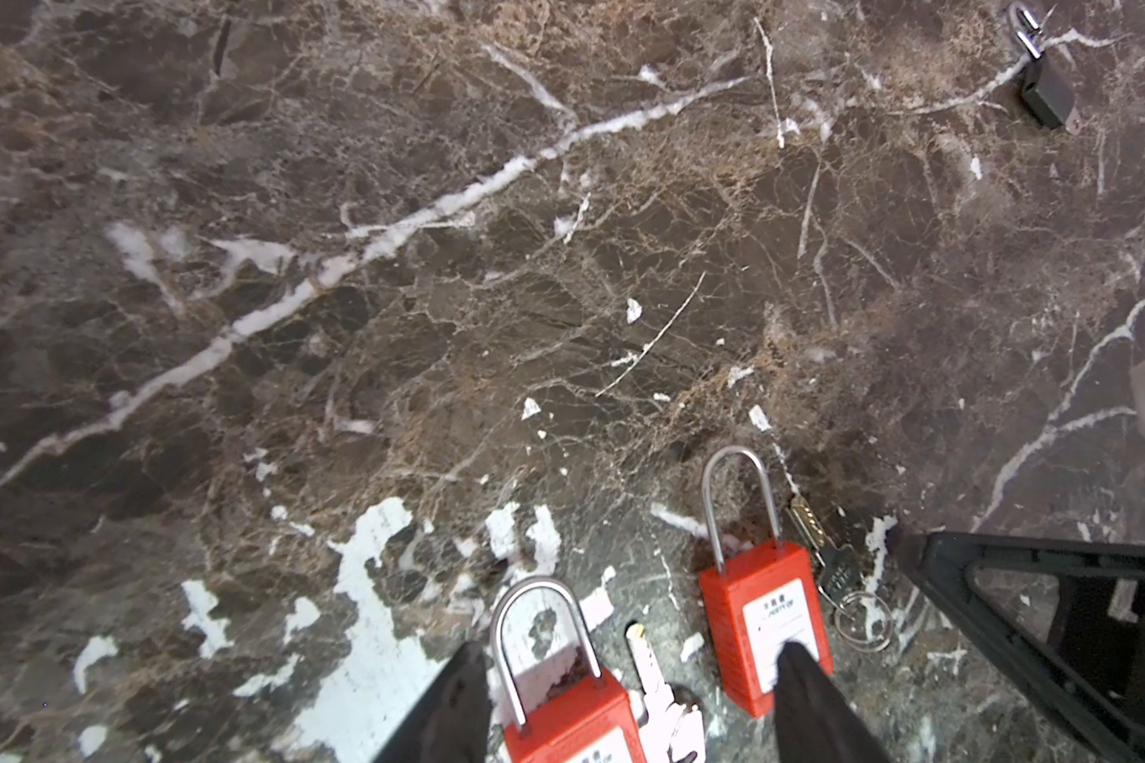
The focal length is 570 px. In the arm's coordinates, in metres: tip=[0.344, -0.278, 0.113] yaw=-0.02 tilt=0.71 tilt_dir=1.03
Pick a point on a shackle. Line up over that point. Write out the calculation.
Shackle: pixel (725, 451)
Where the gripper would land: (498, 557)
Offset right in the picture ≈ 0.086 m
Offset up in the picture ≈ 0.032 m
Picture right, in the arm's axes = (cos(yaw), sin(yaw)) = (cos(-0.02), sin(-0.02)) = (1.000, -0.020)
Picture up, in the arm's axes = (-sin(yaw), cos(yaw)) = (0.020, 1.000)
Move = offset right × picture right + offset up × picture up = 0.086 × (1.000, -0.020) + 0.032 × (0.020, 1.000) = (0.087, 0.030) m
New position = tip + move = (0.344, -0.278) + (0.087, 0.030) = (0.431, -0.248) m
Distance to move = √(0.087² + 0.030²) = 0.092 m
Lined up before moving (within 0.02 m)? 0.092 ≥ 0.02, so no
